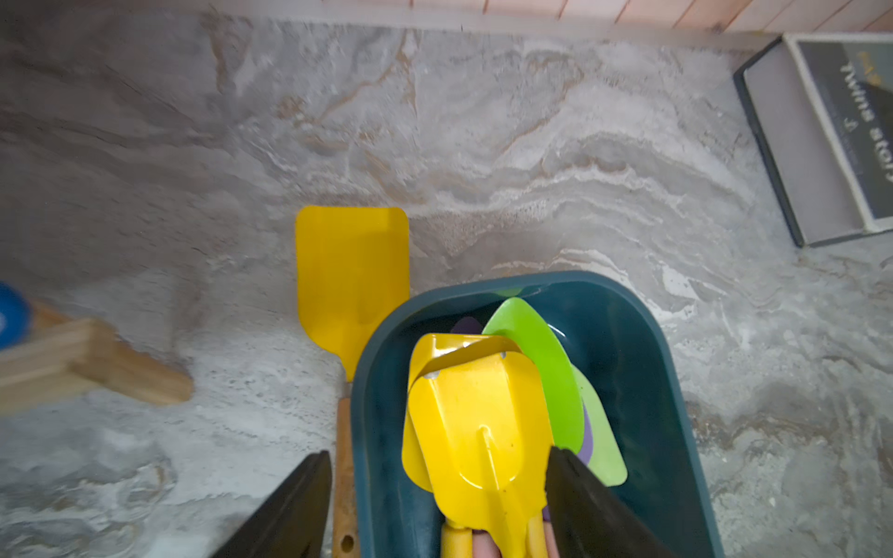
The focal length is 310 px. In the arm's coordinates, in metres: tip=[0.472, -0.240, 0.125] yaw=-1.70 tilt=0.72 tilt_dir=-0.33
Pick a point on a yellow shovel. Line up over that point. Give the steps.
Yellow shovel: at (478, 426)
Spot straight below the gripper: (419, 429)
Gap right in the picture ≈ 0.028 m
Gap up in the picture ≈ 0.001 m
Picture right, in the arm's axes = (cos(yaw), sin(yaw)) = (cos(-1.70), sin(-1.70)) = (-0.129, -0.992)
Picture up, in the arm's axes = (-sin(yaw), cos(yaw)) = (0.992, -0.129)
Move = gap right × picture right + gap up × picture up = 0.028 × (-0.129, -0.992) + 0.001 × (0.992, -0.129) = (-0.003, -0.028) m
Goal = tip + move = (0.472, -0.240) + (-0.003, -0.028) = (0.469, -0.268) m
Length of the move = √((-0.003)² + (-0.028)²) = 0.028 m
Lined up before the move (within 0.02 m)? 0.028 ≥ 0.02, so no
